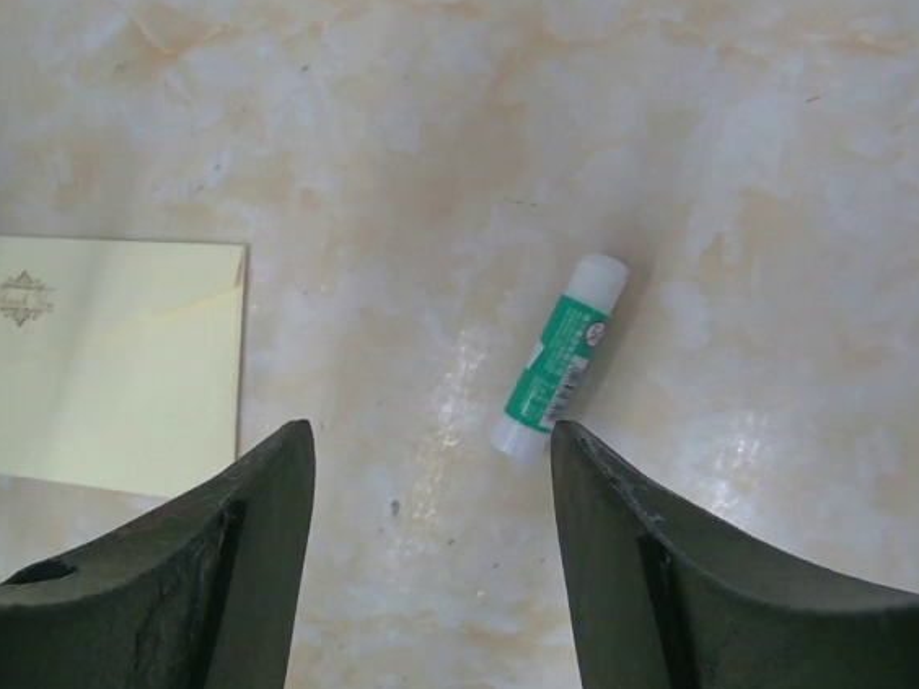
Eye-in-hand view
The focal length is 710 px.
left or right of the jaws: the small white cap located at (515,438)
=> My answer: right.
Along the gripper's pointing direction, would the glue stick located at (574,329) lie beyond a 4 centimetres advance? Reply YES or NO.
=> YES.
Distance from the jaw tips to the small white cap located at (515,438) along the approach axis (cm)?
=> About 5.5 centimetres.
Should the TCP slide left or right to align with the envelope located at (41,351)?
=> I'm going with left.
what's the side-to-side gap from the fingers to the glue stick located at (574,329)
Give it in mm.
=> It's 47 millimetres to the right.
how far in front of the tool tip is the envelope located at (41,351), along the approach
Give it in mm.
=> About 120 millimetres, forward only.
